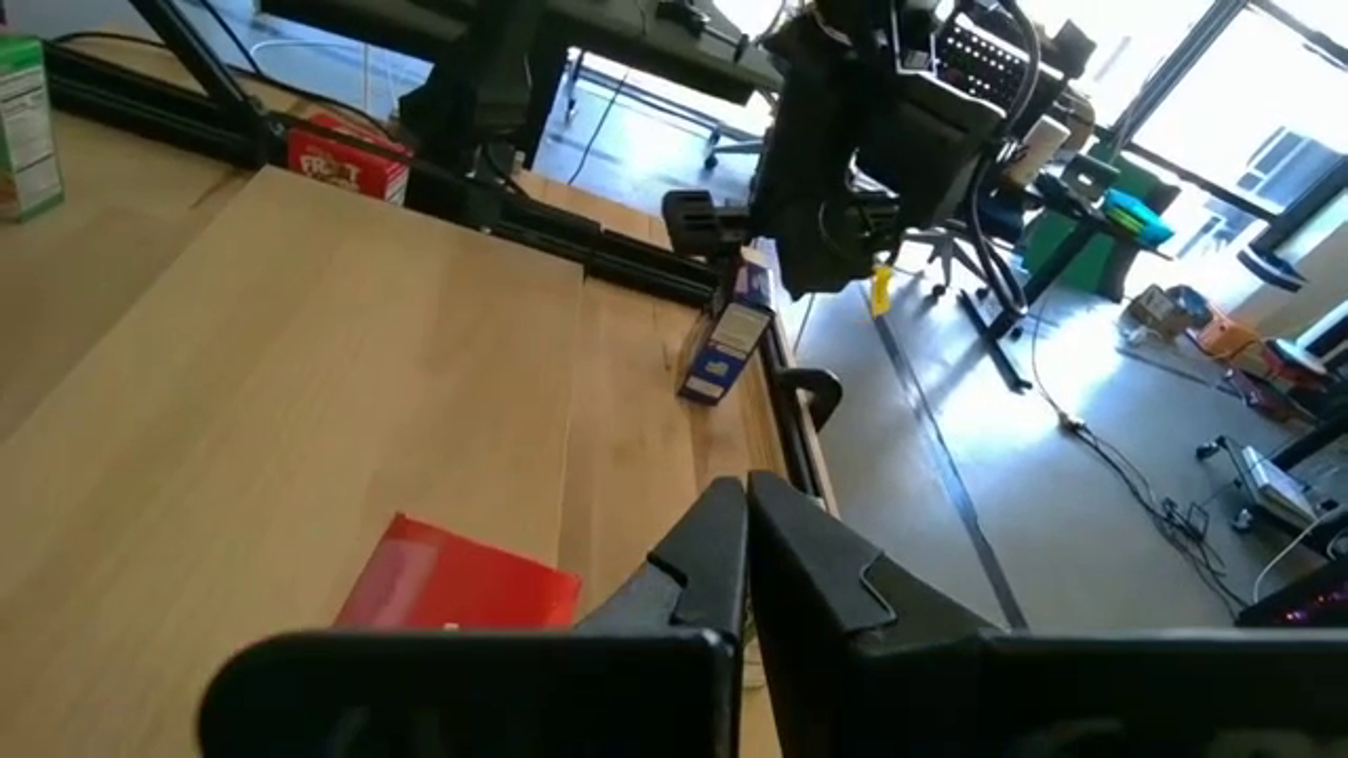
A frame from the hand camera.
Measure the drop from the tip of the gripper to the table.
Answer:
The drop is 174 millimeters.
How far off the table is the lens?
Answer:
It's 248 millimeters up.
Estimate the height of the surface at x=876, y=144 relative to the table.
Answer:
It's 151 millimeters up.
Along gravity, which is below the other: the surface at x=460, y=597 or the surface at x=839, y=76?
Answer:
It's the surface at x=460, y=597.
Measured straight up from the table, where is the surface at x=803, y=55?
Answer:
Its height is 170 millimeters.
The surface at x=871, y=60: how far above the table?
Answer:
It's 187 millimeters up.
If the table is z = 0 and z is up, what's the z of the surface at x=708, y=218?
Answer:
Its height is 41 millimeters.
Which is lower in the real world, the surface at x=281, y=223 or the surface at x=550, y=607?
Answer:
The surface at x=281, y=223 is lower.
